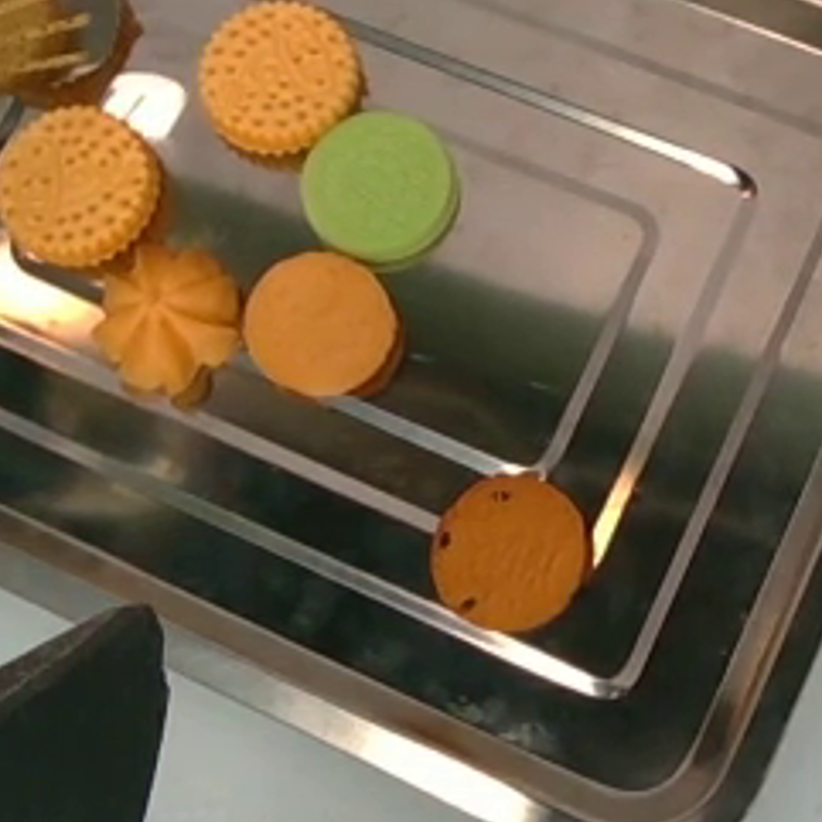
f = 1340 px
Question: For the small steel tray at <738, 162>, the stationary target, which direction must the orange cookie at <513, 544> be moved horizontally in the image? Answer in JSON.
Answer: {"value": "right"}

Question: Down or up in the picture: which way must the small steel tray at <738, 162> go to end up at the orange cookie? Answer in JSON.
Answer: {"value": "down"}

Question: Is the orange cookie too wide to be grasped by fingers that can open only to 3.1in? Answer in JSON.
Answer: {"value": false}

